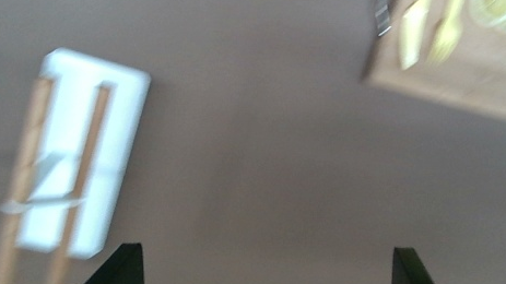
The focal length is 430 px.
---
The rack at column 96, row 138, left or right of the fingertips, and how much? 7.0 inches left
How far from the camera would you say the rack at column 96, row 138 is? 15.6 inches
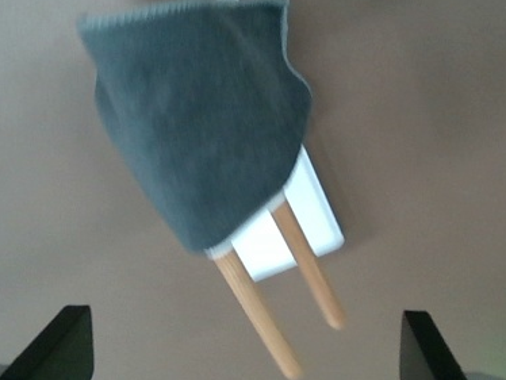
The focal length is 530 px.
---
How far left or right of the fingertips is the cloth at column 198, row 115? 1.4 inches left
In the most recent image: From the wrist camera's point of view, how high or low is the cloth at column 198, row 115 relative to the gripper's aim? 2.6 inches up
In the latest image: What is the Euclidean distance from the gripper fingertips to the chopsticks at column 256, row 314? 7.3 inches
